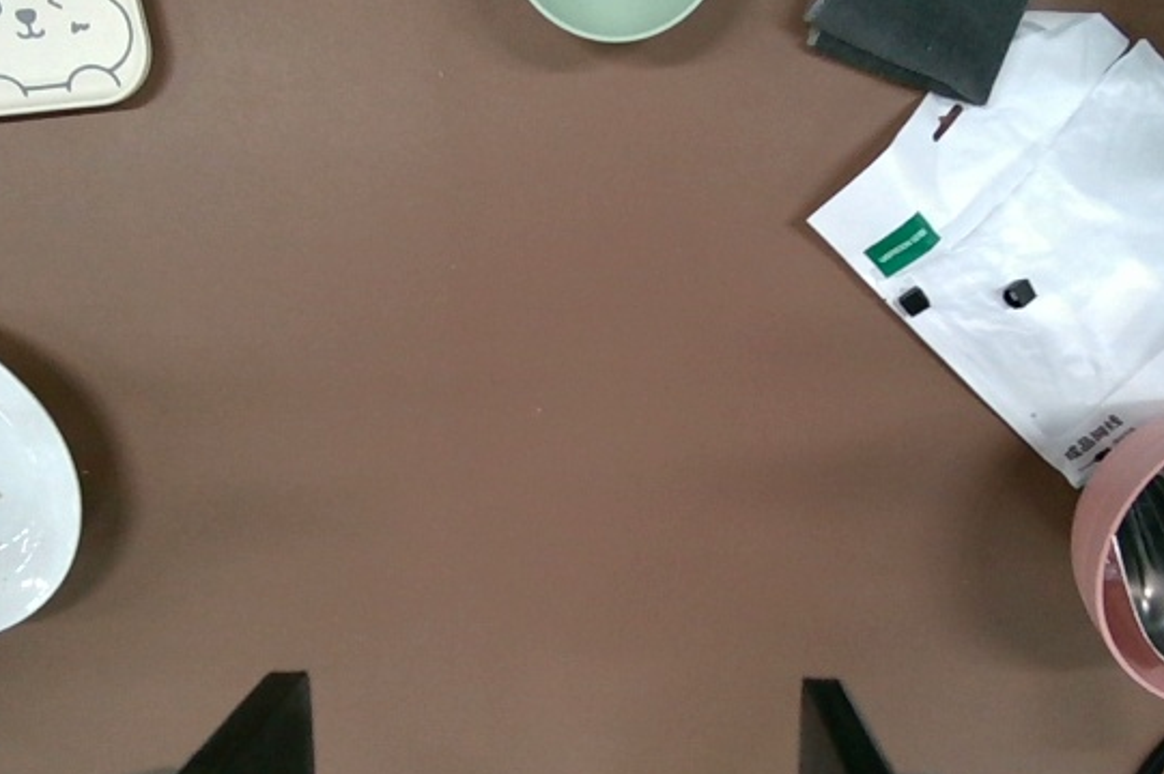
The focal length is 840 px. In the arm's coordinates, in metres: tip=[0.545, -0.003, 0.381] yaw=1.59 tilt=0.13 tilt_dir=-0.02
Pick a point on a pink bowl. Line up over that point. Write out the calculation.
Pink bowl: pixel (1122, 476)
Spot straight below the gripper: (598, 345)
Gap right in the picture ≈ 0.309 m
Gap up in the picture ≈ -0.070 m
Picture right, in the arm's axes = (cos(yaw), sin(yaw)) = (cos(1.59), sin(1.59)) = (-0.019, 1.000)
Picture up, in the arm's axes = (-sin(yaw), cos(yaw)) = (-1.000, -0.019)
Move = gap right × picture right + gap up × picture up = 0.309 × (-0.019, 1.000) + (-0.070) × (-1.000, -0.019) = (0.064, 0.310) m
Target = tip + move = (0.545, -0.003) + (0.064, 0.310) = (0.609, 0.307) m
Length of the move = √(0.064² + 0.310²) = 0.317 m
Lined up already (within 0.02 m)? 0.317 ≥ 0.02, so no
